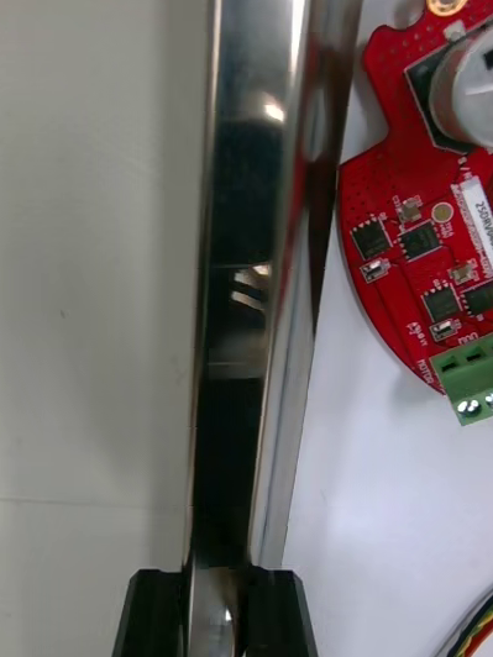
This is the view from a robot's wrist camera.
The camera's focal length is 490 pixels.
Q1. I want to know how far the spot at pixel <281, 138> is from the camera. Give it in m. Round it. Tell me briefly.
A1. Estimated at 0.06 m.

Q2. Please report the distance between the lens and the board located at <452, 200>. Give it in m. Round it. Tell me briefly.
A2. Roughly 0.09 m.

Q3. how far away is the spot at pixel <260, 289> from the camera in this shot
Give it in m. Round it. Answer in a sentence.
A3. Its depth is about 0.07 m.

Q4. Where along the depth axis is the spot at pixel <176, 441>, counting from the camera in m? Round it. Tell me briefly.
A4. 0.11 m.

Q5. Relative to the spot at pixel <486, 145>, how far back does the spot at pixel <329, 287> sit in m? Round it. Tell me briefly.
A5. Something like 0.03 m.

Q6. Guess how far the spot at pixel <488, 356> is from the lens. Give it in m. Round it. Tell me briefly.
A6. Maybe 0.09 m.

